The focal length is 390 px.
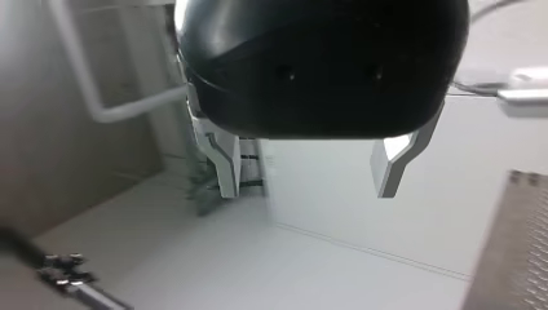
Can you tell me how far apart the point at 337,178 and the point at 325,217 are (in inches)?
8.70

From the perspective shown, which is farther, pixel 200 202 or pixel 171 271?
pixel 200 202

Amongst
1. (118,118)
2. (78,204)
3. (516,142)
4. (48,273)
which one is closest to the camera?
(48,273)

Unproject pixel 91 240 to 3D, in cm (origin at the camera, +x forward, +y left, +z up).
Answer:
(204.0, 96.2, -40.1)

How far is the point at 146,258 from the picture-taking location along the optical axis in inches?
72.41

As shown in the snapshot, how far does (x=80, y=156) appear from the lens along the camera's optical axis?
2.36 metres

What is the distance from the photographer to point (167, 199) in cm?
236.9

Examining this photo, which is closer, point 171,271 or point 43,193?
point 171,271

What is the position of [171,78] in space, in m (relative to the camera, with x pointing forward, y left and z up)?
(2.380, 0.641, 0.517)

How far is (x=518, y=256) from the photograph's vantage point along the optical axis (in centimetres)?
52.8

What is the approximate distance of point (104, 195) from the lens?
2.51 metres

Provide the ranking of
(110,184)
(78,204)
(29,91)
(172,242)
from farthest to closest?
(110,184) → (78,204) → (29,91) → (172,242)

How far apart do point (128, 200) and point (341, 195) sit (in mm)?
1434

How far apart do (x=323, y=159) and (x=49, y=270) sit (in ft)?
3.72

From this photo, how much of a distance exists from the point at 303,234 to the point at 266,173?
0.34 metres

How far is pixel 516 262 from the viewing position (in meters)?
0.52

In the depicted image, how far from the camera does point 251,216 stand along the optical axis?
2.07 m

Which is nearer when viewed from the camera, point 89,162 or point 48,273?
point 48,273

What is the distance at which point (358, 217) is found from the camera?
1.63 m

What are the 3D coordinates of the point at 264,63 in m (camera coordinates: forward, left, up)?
(0.079, 0.003, 0.020)

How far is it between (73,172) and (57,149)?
0.539ft

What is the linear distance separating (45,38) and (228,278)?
1635mm

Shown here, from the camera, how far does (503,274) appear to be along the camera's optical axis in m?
0.50
